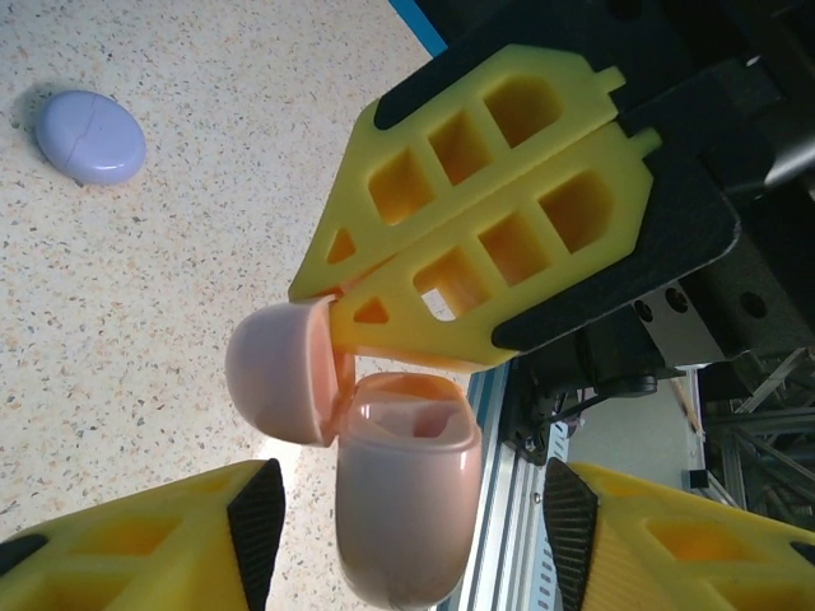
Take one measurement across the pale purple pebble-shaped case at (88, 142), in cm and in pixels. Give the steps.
Actual size ≈ 4.8 cm
Edges: (68, 176), (114, 100)
Apparent size = √((114 − 68)² + (176 − 100)²) = 89 px
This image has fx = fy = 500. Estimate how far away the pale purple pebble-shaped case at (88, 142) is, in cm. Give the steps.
Depth = focal length × actual size / apparent size = 500 × 4.8 / 89 = 27.0 cm
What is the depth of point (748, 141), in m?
0.070
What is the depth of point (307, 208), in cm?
36.7
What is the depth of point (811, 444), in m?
2.627
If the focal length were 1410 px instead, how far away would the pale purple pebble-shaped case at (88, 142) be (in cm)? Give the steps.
Depth = focal length × actual size / apparent size = 1410 × 4.8 / 89 = 76.0 cm
